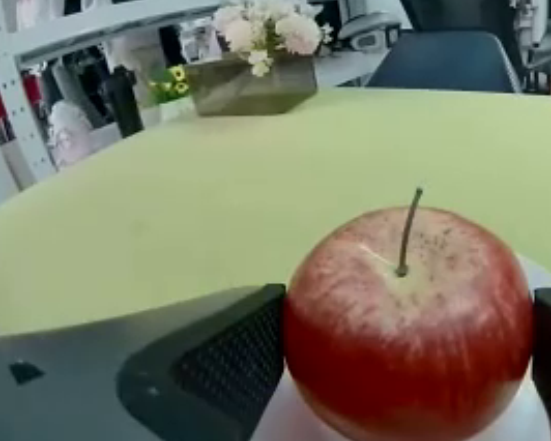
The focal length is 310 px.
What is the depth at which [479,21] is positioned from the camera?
0.729m

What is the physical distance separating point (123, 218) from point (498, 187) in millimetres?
354

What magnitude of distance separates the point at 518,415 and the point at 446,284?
0.074 metres

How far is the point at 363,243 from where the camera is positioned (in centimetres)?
8.9

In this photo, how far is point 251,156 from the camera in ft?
1.238

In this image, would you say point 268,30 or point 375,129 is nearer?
point 375,129

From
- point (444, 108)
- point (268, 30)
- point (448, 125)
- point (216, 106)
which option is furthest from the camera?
point (216, 106)

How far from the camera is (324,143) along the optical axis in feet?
1.154

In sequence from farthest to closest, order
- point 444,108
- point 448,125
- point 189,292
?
point 444,108
point 448,125
point 189,292

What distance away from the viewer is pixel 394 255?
3.23 inches

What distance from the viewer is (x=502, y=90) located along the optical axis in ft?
1.625

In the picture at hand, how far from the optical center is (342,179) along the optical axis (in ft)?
0.915

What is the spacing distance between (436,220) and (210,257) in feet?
0.618

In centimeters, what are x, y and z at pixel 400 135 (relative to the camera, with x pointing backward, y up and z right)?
(-31.9, 9.2, 13.5)

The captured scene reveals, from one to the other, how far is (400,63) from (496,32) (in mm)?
441

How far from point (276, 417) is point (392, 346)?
0.086 meters

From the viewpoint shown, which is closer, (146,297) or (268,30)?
(146,297)

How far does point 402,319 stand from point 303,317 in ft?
0.089

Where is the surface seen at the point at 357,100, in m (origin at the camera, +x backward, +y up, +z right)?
(-0.461, 0.189, 0.121)

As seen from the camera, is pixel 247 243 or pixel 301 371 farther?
pixel 247 243

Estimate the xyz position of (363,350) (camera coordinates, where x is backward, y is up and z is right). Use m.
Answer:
(-0.072, -0.031, 0.019)

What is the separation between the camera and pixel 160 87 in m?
0.926

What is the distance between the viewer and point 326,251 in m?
0.092
